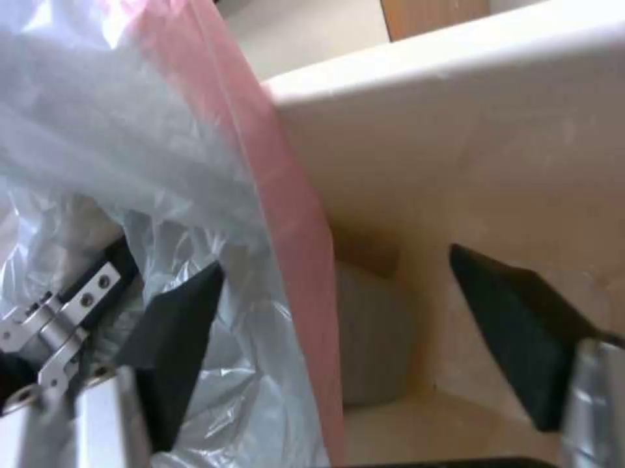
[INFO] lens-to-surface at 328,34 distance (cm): 31
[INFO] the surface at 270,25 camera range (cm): 33
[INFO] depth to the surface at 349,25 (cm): 29
